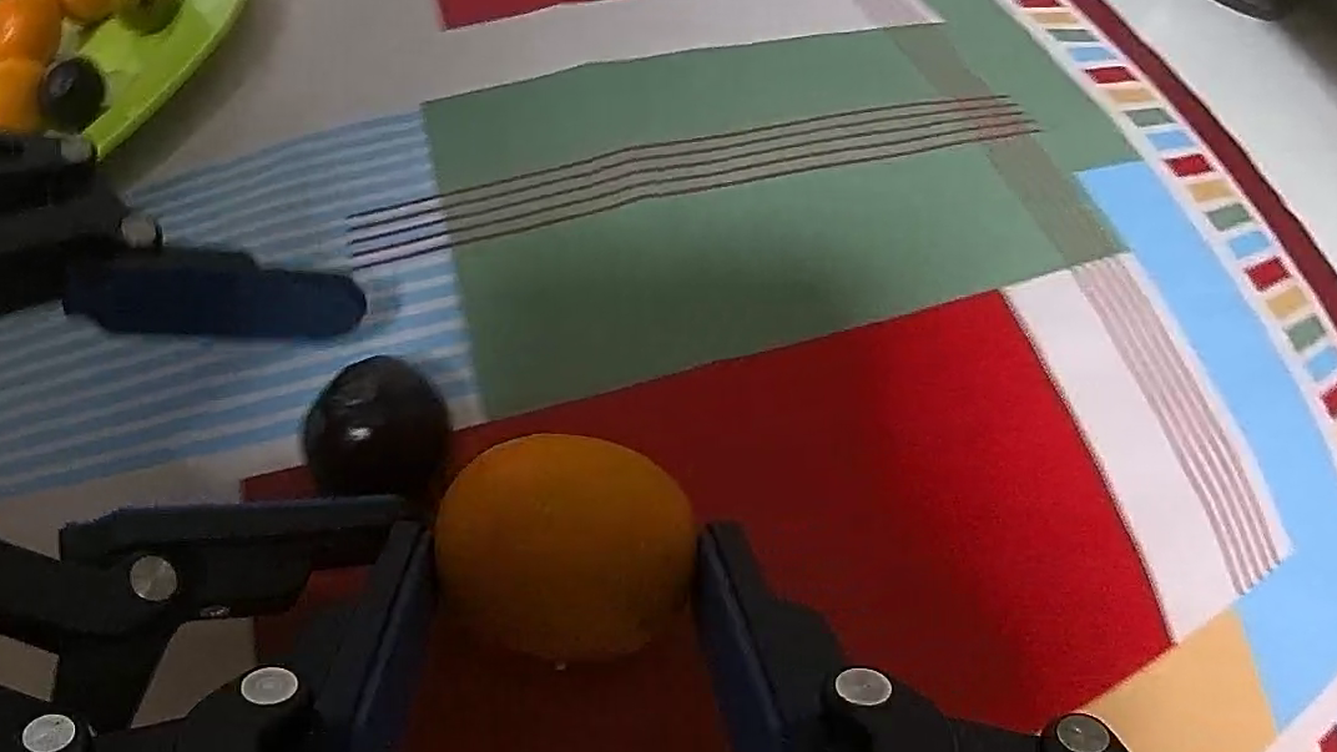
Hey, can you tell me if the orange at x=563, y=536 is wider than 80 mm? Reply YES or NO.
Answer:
NO
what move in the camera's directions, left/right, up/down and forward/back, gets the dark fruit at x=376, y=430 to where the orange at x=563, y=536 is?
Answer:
33 mm to the right, 10 mm down, 31 mm back
